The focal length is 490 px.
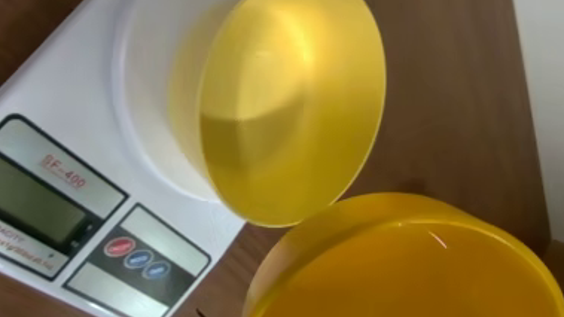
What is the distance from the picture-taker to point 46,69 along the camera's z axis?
0.209 meters

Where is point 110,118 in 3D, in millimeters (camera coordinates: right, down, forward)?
(-79, -18, 230)

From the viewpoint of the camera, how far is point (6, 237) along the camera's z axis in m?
0.218

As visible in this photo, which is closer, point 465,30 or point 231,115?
point 231,115

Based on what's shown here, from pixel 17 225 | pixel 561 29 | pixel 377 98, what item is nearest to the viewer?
pixel 17 225

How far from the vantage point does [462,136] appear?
53.3 centimetres

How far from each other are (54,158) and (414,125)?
1.089 feet

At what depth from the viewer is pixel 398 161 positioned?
0.455 meters

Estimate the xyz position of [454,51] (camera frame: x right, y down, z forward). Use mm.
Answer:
(172, -106, 478)

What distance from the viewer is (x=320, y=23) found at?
9.97 inches

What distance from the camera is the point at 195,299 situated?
0.324 m

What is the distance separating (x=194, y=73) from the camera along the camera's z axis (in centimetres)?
19.6

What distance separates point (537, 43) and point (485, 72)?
0.297 ft

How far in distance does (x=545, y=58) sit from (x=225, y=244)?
0.483 meters

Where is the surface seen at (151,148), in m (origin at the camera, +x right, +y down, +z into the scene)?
(-0.063, -0.005, 0.236)

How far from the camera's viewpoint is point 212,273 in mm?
327

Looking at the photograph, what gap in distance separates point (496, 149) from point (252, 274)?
40.4 centimetres

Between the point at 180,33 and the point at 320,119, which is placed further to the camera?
the point at 320,119

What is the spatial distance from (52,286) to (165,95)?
110mm

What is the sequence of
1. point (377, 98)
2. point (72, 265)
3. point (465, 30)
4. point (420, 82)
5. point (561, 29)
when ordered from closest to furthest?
point (72, 265) → point (377, 98) → point (420, 82) → point (465, 30) → point (561, 29)

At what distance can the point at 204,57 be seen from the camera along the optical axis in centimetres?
19.0

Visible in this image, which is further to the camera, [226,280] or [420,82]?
[420,82]

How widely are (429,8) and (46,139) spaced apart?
0.339 metres
